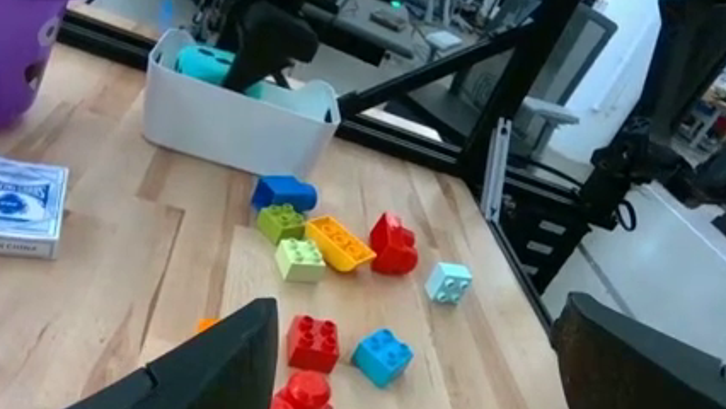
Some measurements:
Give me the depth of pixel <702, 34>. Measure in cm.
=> 73.3 cm.
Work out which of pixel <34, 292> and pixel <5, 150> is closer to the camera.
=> Pixel <34, 292>, I think.
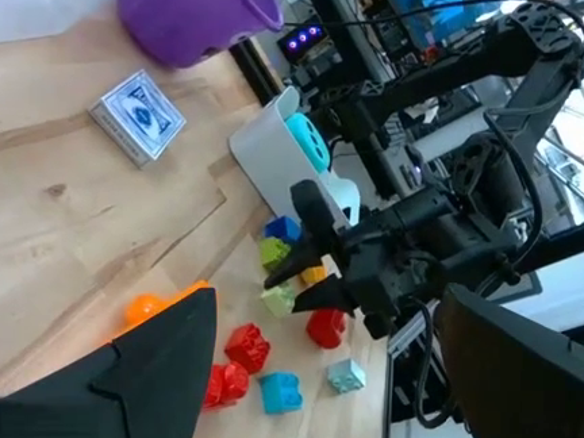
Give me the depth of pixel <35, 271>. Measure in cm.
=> 25.9 cm.
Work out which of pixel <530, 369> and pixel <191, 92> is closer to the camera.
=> Pixel <530, 369>, I think.
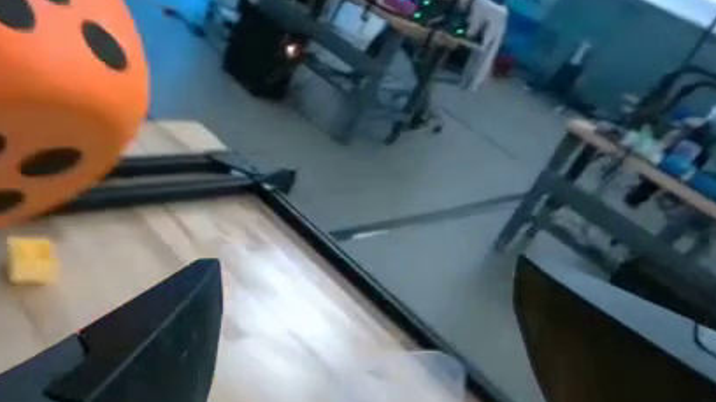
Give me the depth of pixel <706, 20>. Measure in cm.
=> 428.5 cm.
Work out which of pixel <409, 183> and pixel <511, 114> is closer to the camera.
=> Pixel <409, 183>, I think.
